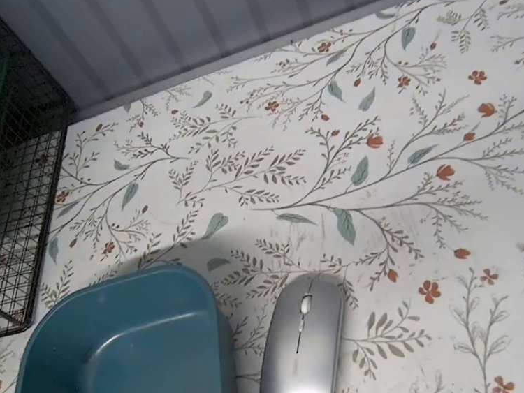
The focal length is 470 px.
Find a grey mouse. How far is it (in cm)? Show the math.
Location: (299, 375)
Edges: (265, 351), (337, 360)
Size in the image = sqrt((337 - 265)**2 + (360 - 351)**2) = 73 px
Real size ~ 5.6 cm
Depth = focal length * real size / size in the image = 470 * 5.6 / 73 = 36.1 cm
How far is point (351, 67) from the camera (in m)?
0.527
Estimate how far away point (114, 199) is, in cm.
52.3
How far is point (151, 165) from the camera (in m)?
0.535
